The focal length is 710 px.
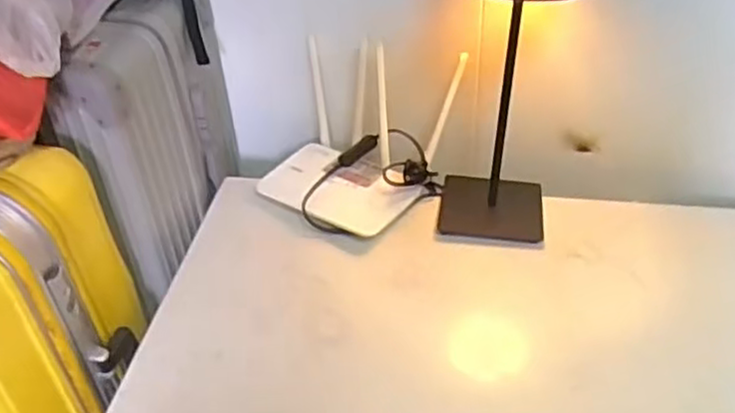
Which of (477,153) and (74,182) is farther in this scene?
(477,153)

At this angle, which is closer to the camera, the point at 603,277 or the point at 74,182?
the point at 74,182

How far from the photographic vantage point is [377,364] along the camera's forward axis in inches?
29.47

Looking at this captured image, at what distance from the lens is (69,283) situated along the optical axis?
2.358 feet

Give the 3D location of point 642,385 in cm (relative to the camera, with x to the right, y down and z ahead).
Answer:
(28.0, 18.2, 72.1)

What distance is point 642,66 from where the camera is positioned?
910 mm

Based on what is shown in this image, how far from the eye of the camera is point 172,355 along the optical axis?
0.730 meters

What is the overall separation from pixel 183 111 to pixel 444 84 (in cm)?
32.8

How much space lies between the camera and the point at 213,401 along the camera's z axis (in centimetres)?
70.4

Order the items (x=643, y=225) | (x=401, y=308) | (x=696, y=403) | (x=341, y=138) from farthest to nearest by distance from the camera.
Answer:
(x=341, y=138) → (x=643, y=225) → (x=401, y=308) → (x=696, y=403)

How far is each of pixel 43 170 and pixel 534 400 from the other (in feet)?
1.792

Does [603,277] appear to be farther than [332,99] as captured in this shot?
No

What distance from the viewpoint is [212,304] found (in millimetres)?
770

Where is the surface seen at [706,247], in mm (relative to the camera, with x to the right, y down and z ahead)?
(403, 49, 842)

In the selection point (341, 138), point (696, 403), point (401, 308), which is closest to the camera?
point (696, 403)

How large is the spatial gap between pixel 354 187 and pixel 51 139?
0.360 m

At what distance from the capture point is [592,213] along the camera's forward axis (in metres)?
0.893

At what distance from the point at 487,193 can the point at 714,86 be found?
0.315m

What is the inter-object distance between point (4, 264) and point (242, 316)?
9.44 inches

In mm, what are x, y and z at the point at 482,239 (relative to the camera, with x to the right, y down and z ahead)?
(140, 41, 863)

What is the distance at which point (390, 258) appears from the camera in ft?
2.774

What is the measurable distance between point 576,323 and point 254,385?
0.354 metres

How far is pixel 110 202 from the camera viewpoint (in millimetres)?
823
